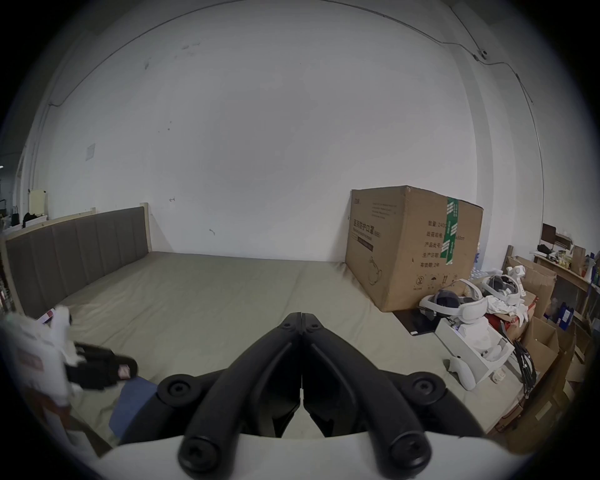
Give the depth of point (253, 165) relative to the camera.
1.047 meters
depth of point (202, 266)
0.950 meters
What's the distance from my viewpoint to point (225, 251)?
1.167 meters
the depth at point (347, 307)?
0.667 meters
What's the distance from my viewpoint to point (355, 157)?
1.064 meters
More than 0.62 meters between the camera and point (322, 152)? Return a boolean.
true
